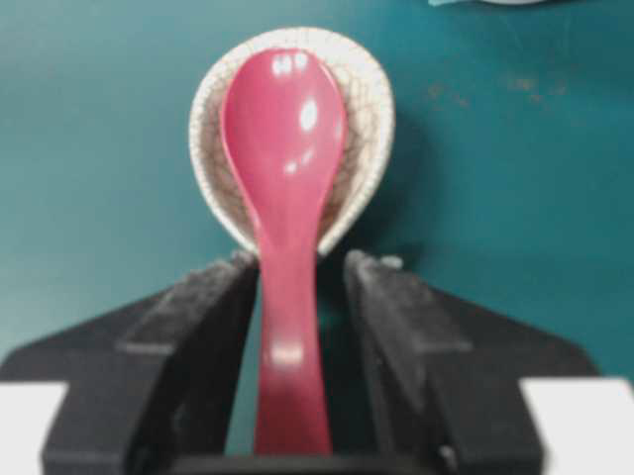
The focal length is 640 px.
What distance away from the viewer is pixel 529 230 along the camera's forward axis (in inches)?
8.30

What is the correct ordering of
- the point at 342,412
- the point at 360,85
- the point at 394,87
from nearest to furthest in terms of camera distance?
the point at 342,412 → the point at 360,85 → the point at 394,87

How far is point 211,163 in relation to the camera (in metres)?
0.205

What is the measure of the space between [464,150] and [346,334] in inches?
3.23

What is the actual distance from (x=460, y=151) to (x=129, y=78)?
0.137 m

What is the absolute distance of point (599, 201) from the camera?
21.4cm

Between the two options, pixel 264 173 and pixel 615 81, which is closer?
pixel 264 173

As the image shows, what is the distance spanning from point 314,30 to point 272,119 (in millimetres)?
37

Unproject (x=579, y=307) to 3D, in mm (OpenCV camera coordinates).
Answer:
(81, 18, 195)

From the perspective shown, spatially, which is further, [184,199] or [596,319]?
[184,199]

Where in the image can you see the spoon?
(285, 148)

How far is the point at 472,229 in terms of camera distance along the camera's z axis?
21.3cm

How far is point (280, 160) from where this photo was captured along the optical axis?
0.203 m

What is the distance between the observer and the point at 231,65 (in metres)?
0.224

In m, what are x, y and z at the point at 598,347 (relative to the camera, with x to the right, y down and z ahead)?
(0.083, 0.029, 0.188)

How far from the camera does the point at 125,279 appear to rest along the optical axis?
0.214 meters

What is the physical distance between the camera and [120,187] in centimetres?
23.4

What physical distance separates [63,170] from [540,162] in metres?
0.173
